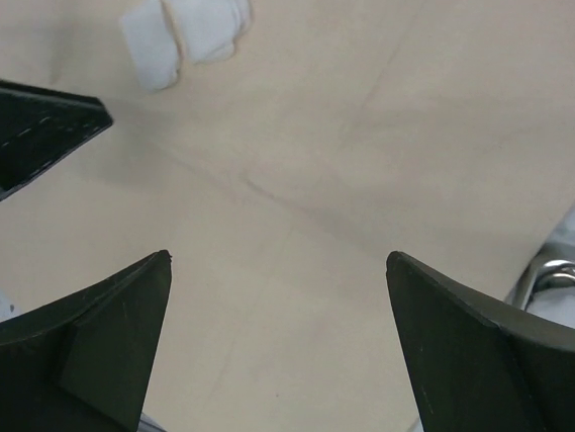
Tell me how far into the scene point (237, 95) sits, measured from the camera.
~30.6 centimeters.
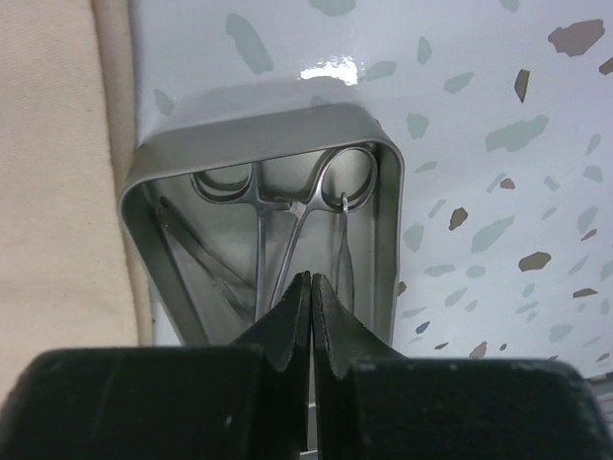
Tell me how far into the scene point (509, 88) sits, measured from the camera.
~14.1 centimeters.
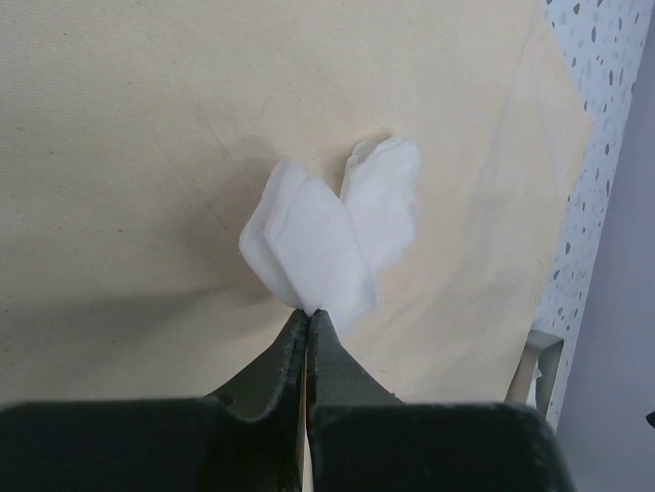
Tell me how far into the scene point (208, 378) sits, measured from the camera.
~16.4 centimeters.
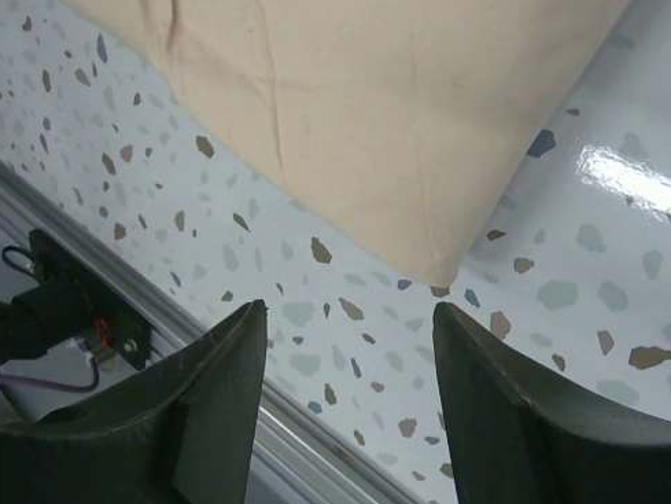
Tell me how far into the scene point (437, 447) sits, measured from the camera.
~35.8 centimeters.
